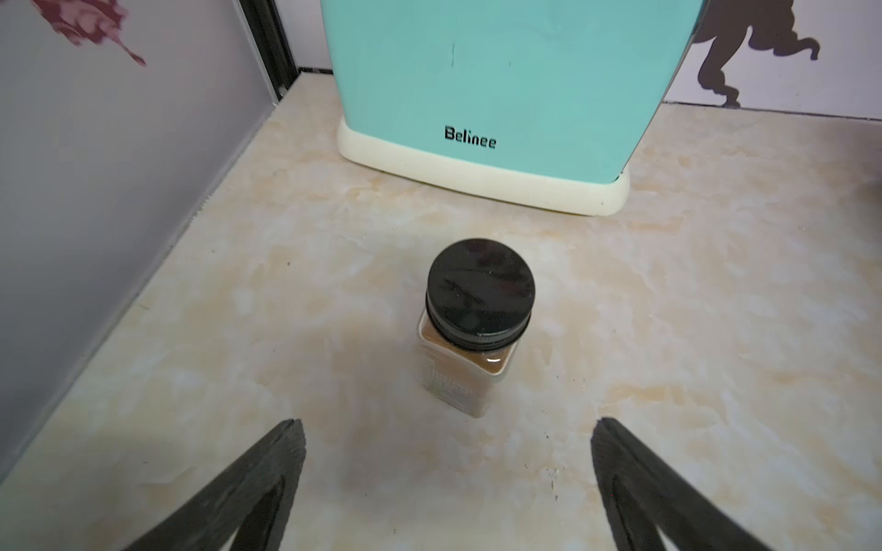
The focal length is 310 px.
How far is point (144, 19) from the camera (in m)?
0.269
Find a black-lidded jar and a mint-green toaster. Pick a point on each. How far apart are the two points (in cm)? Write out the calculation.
Black-lidded jar: pixel (482, 288), depth: about 11.7 cm
Mint-green toaster: pixel (500, 98), depth: about 21.5 cm
Offset in the image plane: about 11.9 cm
Depth offset = 21.5 - 11.7 = 9.8 cm
Total distance = sqrt(offset in the image plane^2 + depth offset^2) = sqrt(11.9^2 + 9.8^2) = 15.4 cm
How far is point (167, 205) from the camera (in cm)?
29.7
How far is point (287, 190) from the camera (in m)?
0.289
